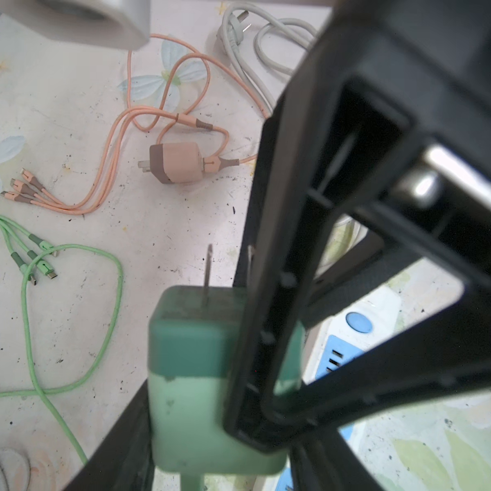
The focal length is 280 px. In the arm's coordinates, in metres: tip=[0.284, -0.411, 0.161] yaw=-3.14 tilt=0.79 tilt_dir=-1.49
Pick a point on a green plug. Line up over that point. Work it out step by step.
Green plug: at (194, 353)
Going straight down, the gripper lands at: (225, 393)
Gap right in the image ≈ -0.005 m
Gap up in the image ≈ 0.014 m
Image right, in the arm's axes = (cos(yaw), sin(yaw)) = (cos(-3.14), sin(-3.14)) = (-1.000, -0.002)
Image up, in the arm's axes = (-sin(yaw), cos(yaw)) = (0.002, -1.000)
Move = gap right · image right + gap up · image up = -0.005 · (-1.000, -0.002) + 0.014 · (0.002, -1.000) = (0.005, -0.014) m
Goal = tip + move = (0.284, -0.411) + (0.005, -0.014) = (0.289, -0.425) m
Length of the move = √(0.005² + (-0.014)²) = 0.015 m
Lined up before moving (within 0.02 m)? 0.015 < 0.02, so yes
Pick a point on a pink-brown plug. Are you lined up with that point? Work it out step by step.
Pink-brown plug: at (179, 164)
Going straight down, the gripper lands at: (225, 393)
Gap right in the image ≈ -0.053 m
Gap up in the image ≈ 0.160 m
Image right, in the arm's axes = (cos(yaw), sin(yaw)) = (cos(-3.14), sin(-3.14)) = (-1.000, -0.002)
Image up, in the arm's axes = (-sin(yaw), cos(yaw)) = (0.002, -1.000)
Move = gap right · image right + gap up · image up = -0.053 · (-1.000, -0.002) + 0.160 · (0.002, -1.000) = (0.053, -0.160) m
Goal = tip + move = (0.284, -0.411) + (0.053, -0.160) = (0.337, -0.571) m
Length of the move = √(0.053² + (-0.160)²) = 0.169 m
Lined up (within 0.02 m)? 0.169 ≥ 0.02, so no
